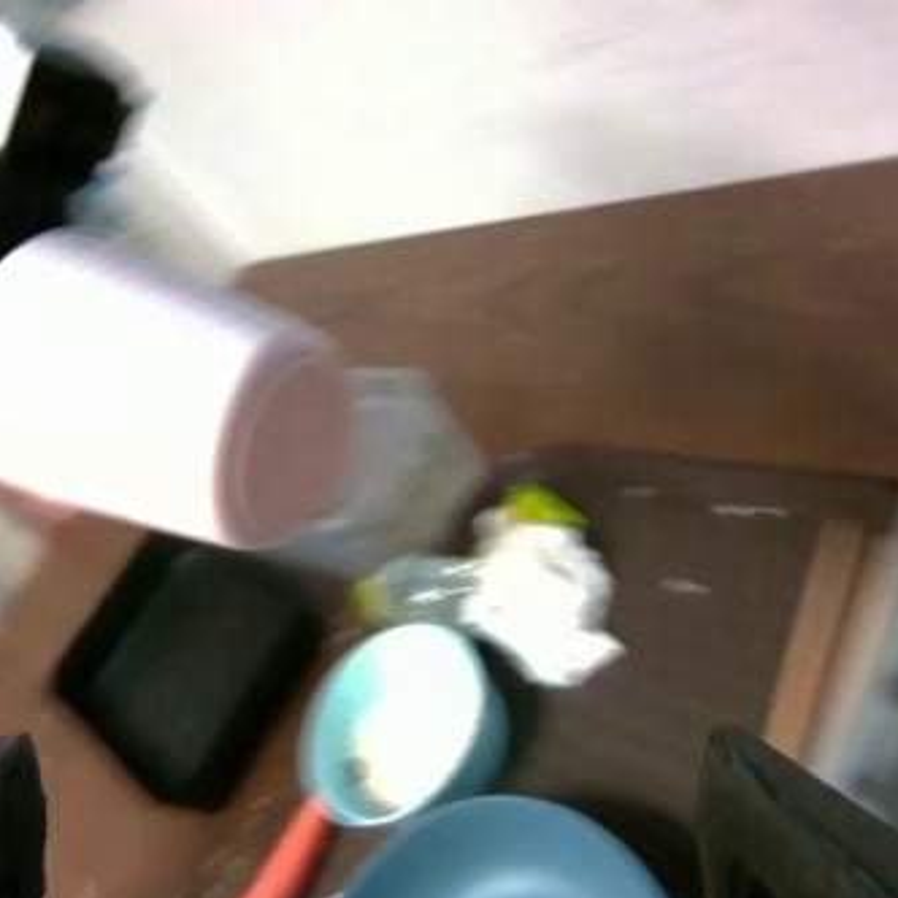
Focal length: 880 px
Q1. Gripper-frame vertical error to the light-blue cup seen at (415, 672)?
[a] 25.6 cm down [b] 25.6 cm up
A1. a

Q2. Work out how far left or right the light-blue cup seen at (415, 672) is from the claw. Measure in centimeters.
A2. 2.0 cm to the right

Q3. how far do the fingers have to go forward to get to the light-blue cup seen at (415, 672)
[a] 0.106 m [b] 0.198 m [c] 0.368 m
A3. c

